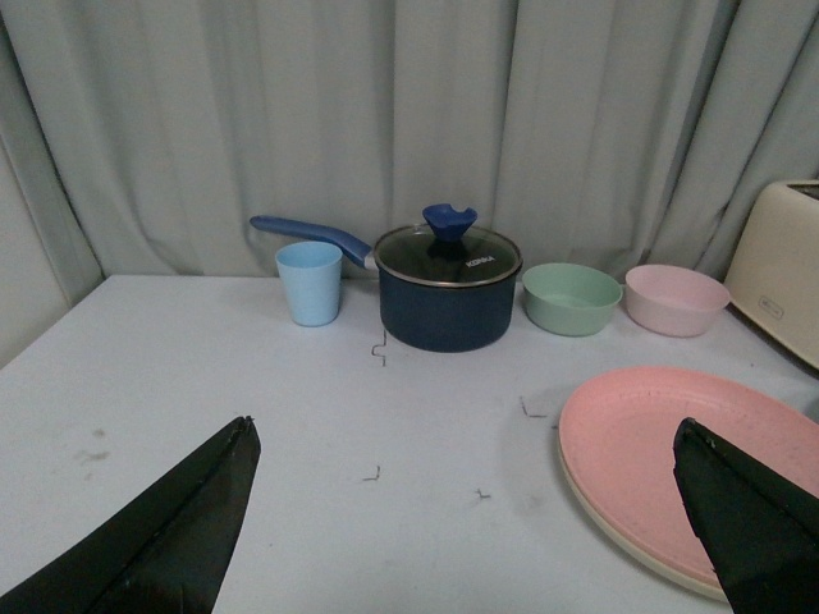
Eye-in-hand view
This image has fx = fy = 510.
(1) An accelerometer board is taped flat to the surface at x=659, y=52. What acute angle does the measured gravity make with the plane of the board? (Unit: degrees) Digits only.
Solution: 4
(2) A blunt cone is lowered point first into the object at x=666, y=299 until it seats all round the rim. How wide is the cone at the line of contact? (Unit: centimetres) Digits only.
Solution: 10.7
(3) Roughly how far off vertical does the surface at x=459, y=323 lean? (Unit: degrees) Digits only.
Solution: 6
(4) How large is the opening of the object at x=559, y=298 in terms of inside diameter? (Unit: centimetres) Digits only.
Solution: 10.8
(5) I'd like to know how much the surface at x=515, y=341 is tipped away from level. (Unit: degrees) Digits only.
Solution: 0
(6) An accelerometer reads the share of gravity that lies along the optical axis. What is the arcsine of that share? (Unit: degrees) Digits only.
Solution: 30
